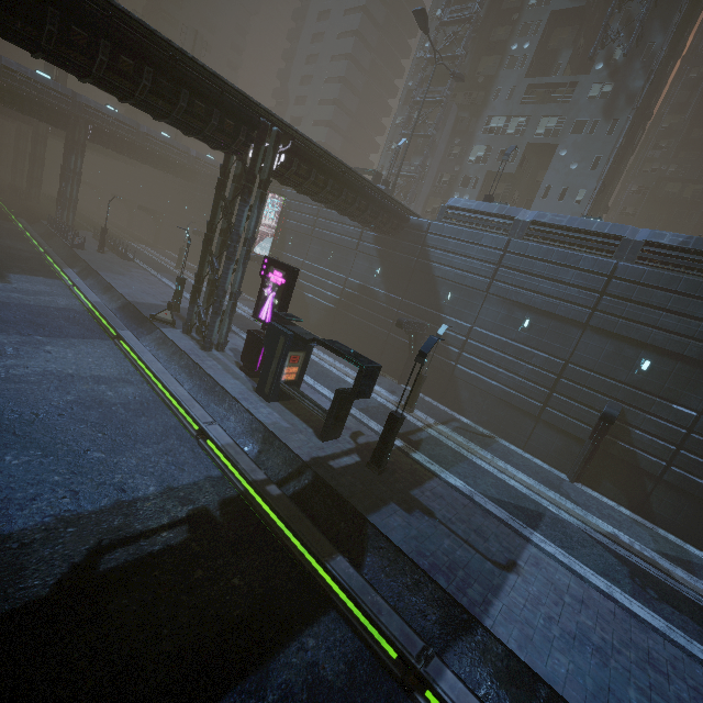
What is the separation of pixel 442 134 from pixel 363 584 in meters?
43.9

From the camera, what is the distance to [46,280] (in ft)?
82.2

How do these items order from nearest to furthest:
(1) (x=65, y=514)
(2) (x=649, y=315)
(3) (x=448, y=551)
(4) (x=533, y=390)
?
(1) (x=65, y=514), (3) (x=448, y=551), (2) (x=649, y=315), (4) (x=533, y=390)

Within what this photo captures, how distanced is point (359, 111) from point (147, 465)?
199ft

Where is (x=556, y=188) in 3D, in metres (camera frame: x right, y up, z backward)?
(19.51, 15.53, -33.47)

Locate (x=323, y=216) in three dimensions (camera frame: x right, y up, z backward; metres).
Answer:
(-2.60, 12.51, -32.69)

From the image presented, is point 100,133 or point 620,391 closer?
point 620,391

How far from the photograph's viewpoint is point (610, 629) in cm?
993

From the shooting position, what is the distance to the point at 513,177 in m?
37.0

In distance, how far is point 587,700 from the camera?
7715 millimetres

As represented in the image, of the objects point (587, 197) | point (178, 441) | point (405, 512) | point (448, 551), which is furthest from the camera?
point (587, 197)

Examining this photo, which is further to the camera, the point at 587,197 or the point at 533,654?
the point at 587,197

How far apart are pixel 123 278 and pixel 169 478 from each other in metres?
23.6

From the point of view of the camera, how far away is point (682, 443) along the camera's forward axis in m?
17.5

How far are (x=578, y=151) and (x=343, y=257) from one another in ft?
78.6

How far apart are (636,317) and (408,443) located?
45.0ft

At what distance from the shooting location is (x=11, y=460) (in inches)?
388

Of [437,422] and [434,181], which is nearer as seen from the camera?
[437,422]

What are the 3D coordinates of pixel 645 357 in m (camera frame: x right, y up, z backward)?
(15.27, -0.31, -18.27)

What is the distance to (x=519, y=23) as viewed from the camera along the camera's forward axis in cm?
3600

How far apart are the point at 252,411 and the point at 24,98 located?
42.7 metres

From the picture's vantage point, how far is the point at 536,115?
34.7 meters

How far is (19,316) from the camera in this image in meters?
18.3
